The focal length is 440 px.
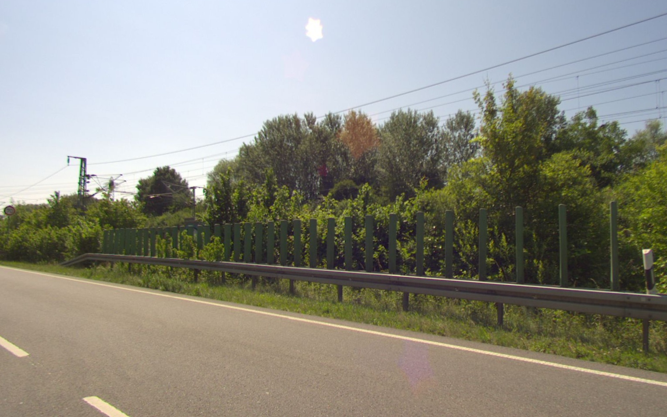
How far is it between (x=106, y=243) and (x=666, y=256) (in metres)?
22.9

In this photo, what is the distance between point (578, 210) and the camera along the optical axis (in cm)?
1003

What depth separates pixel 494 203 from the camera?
424 inches

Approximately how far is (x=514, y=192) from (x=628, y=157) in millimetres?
35028

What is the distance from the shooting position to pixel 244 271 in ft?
42.0

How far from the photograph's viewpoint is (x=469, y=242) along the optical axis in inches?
424

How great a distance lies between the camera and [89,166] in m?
41.0

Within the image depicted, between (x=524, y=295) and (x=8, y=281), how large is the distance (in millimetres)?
17439

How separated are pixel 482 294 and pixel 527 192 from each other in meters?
4.71

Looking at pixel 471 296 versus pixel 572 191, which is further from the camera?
pixel 572 191

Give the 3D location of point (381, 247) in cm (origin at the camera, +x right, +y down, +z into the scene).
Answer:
(149, 118, 1334)

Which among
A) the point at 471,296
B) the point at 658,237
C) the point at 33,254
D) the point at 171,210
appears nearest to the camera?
the point at 471,296

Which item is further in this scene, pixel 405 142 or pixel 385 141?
pixel 385 141

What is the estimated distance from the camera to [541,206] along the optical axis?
11.4 meters

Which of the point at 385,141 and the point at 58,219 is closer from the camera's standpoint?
the point at 58,219

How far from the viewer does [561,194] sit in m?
11.1

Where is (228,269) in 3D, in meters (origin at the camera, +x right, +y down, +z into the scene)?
(-3.27, 1.84, 13.64)

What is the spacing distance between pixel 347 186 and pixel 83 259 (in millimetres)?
30357

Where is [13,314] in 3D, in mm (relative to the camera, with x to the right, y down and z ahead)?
(-6294, 2019, 8553)

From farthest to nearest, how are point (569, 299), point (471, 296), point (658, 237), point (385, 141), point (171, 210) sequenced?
point (171, 210)
point (385, 141)
point (658, 237)
point (471, 296)
point (569, 299)

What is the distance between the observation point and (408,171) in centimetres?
4579

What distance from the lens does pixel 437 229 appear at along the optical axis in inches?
459

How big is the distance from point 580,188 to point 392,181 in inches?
1417
